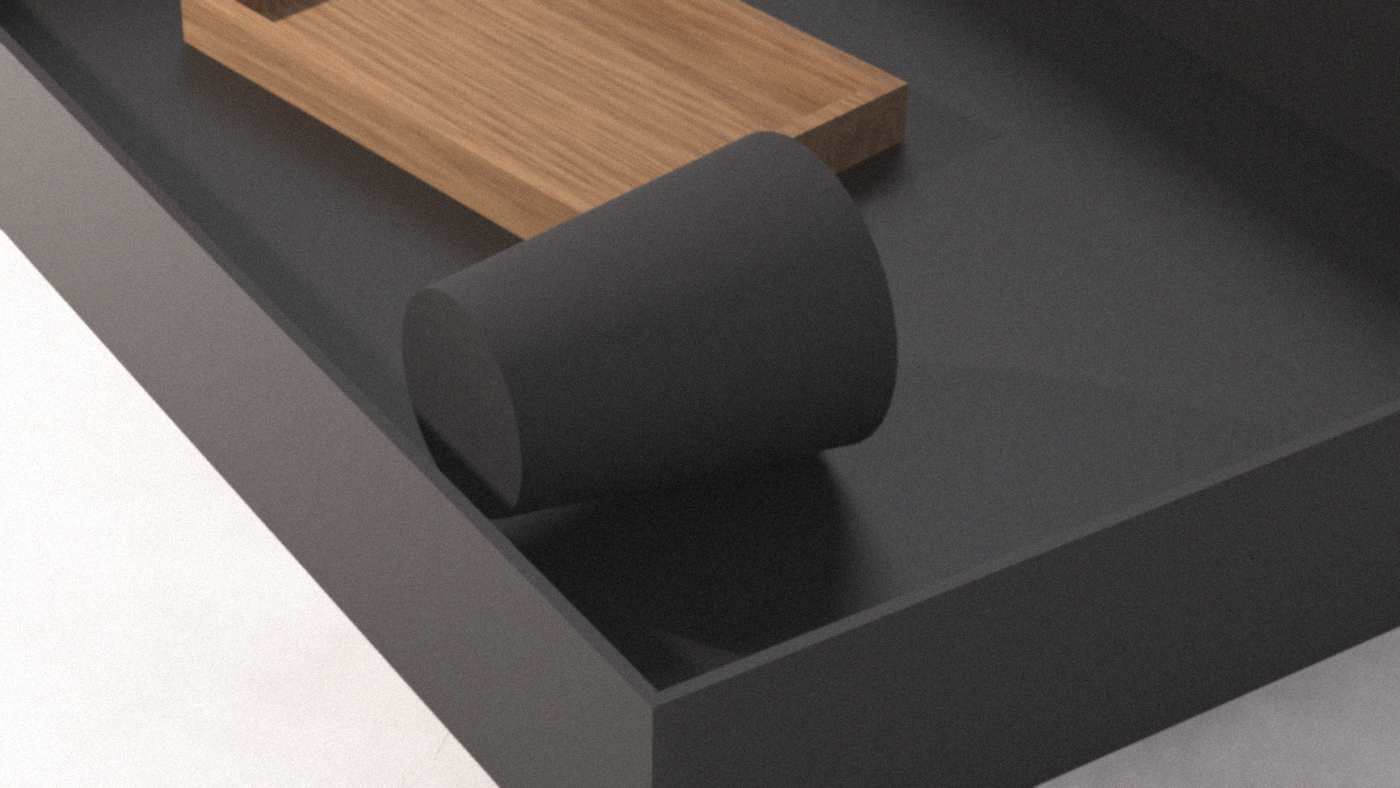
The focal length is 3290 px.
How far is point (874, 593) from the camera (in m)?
0.88
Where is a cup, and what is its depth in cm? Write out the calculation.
Location: (659, 337)
Opposite edges: (405, 372), (883, 271)
Apparent span = sqrt((883 - 405)**2 + (372 - 271)**2) = 489 px
Real span ~ 13.2 cm
Distance from the camera = focal length * real span / apparent span = 3290 * 13.2 / 489 = 88.8 cm
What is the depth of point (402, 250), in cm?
102.3
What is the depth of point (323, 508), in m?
0.87
